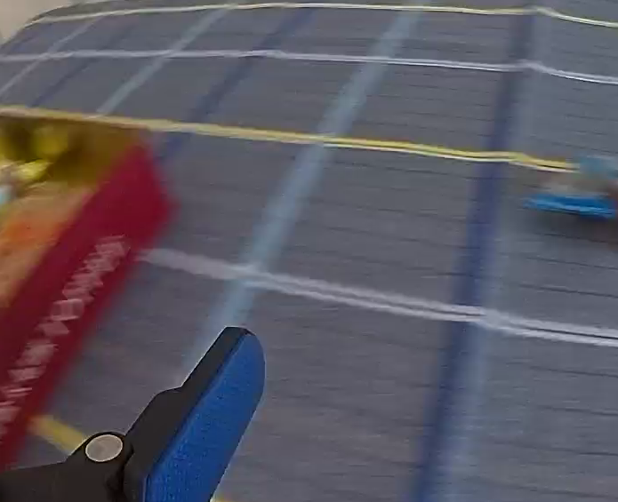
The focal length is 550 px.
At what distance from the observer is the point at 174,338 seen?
0.25 metres

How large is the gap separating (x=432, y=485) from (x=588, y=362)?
0.08 m

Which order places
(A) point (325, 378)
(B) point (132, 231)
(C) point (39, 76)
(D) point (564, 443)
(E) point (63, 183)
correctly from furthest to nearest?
(C) point (39, 76) → (E) point (63, 183) → (B) point (132, 231) → (A) point (325, 378) → (D) point (564, 443)

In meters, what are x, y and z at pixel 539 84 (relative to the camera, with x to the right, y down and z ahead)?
(0.155, -0.114, 0.337)

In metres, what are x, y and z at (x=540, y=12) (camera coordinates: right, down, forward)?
(0.197, -0.210, 0.417)

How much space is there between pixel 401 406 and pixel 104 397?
0.437ft

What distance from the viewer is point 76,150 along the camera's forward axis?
13.32 inches

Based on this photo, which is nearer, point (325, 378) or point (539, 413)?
point (539, 413)

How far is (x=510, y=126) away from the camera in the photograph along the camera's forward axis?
31.0 centimetres

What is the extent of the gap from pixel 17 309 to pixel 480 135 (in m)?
0.27

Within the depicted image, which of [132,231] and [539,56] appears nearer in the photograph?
[132,231]

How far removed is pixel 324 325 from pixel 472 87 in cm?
20.8

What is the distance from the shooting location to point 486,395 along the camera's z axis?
19.8 cm

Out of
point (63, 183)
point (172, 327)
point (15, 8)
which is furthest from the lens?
point (15, 8)

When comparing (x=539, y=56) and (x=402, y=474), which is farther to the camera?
(x=539, y=56)

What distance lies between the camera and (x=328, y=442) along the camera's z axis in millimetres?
200

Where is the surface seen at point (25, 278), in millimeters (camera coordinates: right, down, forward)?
(-128, 15, 220)

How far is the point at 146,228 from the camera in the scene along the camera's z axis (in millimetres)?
293

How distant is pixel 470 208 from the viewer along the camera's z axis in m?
0.27

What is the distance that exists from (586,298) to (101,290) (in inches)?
9.12

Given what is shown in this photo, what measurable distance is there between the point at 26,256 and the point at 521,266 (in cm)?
26.5

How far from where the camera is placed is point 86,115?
1.406 ft

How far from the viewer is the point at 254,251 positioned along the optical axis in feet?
0.92
